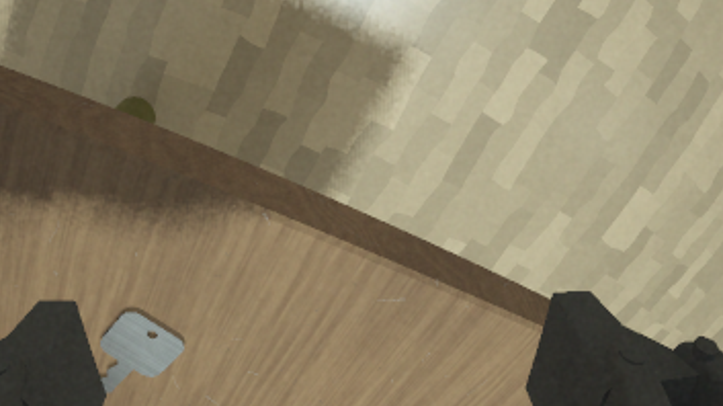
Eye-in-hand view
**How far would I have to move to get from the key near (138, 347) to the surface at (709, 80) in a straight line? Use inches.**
54.1 inches.

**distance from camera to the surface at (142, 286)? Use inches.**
6.9 inches.

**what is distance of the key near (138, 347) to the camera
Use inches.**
7.2 inches.

